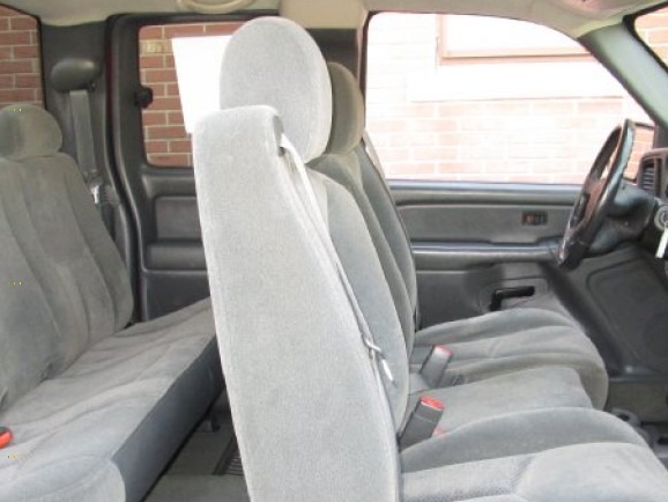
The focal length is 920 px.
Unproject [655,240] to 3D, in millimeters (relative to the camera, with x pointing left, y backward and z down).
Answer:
(-836, -2372, -28)

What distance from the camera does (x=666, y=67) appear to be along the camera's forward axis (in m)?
2.62

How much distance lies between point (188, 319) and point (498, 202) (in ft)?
3.67

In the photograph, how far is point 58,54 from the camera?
3138 mm

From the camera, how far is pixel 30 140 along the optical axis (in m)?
2.71

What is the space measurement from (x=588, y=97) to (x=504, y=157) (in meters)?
0.37

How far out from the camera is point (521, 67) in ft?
11.0

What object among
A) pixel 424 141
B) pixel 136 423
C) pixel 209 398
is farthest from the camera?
pixel 424 141

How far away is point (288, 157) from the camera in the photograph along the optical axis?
1.26 metres

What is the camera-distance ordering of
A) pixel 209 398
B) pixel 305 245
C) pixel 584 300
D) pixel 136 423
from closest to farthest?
pixel 305 245, pixel 136 423, pixel 209 398, pixel 584 300

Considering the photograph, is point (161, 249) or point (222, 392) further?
point (161, 249)

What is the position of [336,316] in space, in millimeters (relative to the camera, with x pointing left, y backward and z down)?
(-4, -1181, 84)

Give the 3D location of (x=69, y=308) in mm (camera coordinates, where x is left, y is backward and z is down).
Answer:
(722, -2544, 158)

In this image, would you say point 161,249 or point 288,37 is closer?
point 288,37

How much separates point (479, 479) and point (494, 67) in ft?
7.56

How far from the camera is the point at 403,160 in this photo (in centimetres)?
349

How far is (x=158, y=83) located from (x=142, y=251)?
1.90ft

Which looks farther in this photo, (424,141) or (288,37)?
(424,141)

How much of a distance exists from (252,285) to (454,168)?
7.71 ft

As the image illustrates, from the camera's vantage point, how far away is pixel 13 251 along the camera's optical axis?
7.81 ft

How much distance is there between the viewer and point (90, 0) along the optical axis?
9.64 ft

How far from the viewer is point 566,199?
3.11 meters

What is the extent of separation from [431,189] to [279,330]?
2.12 metres
